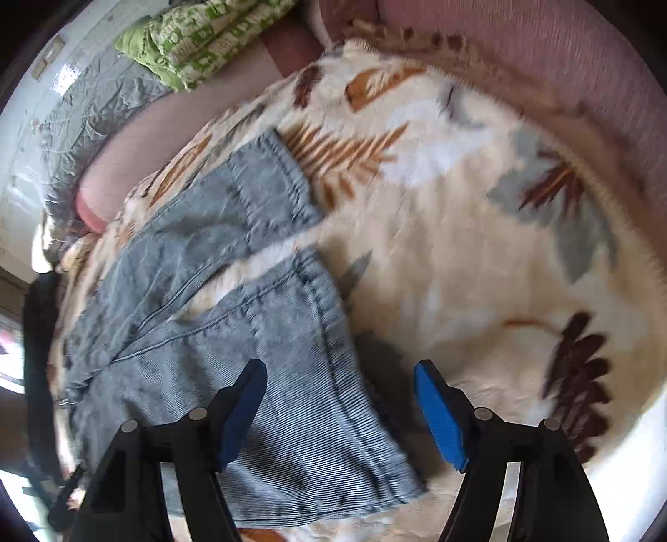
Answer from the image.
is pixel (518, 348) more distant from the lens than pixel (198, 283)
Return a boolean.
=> false
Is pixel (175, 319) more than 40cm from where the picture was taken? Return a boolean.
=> false
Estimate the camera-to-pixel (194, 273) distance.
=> 21.3cm
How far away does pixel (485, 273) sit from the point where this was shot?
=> 13.3cm
